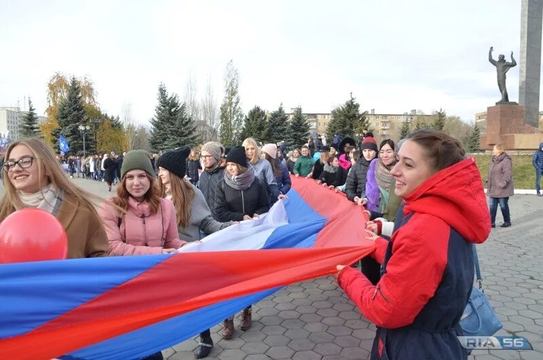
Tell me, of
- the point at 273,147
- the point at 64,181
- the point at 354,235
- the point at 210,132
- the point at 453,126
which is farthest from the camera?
the point at 453,126

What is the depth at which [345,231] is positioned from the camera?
11.5 feet

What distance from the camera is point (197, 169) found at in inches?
597

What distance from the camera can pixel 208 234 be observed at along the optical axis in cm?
389

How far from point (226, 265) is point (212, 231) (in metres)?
1.61

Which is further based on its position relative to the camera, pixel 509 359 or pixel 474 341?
pixel 509 359

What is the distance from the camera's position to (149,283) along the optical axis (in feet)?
6.55

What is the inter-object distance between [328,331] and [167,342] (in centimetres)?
261

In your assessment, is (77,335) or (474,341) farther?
(474,341)

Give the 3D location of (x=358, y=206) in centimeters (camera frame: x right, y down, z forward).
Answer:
(107, 32, 475)

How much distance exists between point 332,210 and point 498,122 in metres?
20.8

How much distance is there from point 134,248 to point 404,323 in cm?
197

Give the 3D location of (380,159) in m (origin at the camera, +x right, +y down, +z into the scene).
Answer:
(1.39, -0.26, 4.90)

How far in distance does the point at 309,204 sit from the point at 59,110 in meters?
43.2

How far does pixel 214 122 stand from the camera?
42.4 m

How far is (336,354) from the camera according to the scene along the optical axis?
3.83m

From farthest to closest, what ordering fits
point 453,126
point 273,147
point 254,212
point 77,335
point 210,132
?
point 453,126 > point 210,132 > point 273,147 > point 254,212 > point 77,335

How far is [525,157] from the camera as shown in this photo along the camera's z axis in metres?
20.9

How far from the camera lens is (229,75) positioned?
43188mm

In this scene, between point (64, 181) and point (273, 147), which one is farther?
point (273, 147)

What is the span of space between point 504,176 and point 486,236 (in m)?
8.99

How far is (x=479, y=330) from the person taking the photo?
2227 millimetres

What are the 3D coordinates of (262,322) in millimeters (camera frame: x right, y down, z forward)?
(-111, 1728, 4668)
